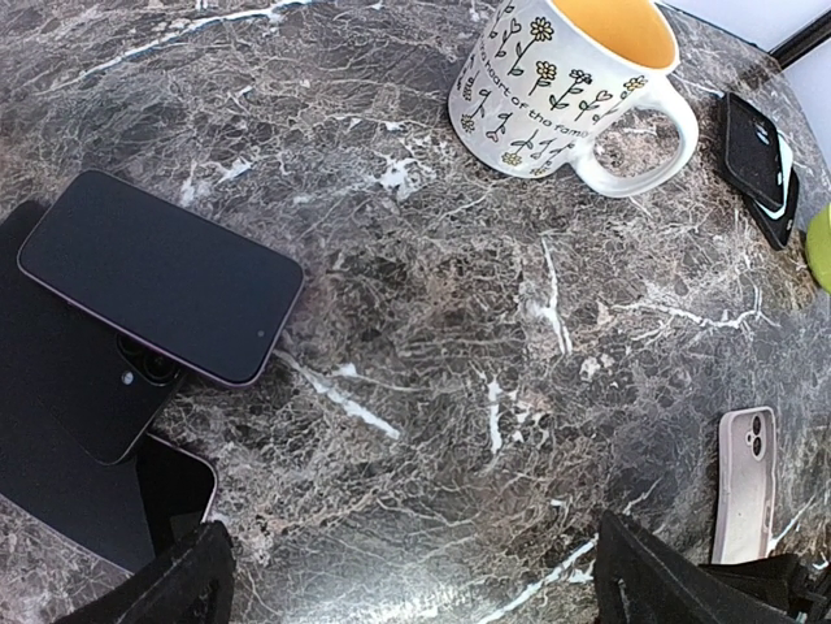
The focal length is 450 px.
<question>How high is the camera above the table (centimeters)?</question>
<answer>21.9</answer>
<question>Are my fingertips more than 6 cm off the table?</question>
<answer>Yes</answer>
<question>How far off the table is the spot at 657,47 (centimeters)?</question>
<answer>11.1</answer>
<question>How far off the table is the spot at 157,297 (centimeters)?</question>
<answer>1.8</answer>
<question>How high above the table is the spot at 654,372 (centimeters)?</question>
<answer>0.0</answer>
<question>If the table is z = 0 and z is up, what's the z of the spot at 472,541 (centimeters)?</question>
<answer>0.0</answer>
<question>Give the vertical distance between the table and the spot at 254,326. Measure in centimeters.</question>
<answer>1.5</answer>
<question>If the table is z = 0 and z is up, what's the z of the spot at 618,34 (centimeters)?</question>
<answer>9.4</answer>
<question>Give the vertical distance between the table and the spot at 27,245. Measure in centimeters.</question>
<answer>1.9</answer>
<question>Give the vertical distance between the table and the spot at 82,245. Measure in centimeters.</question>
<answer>1.7</answer>
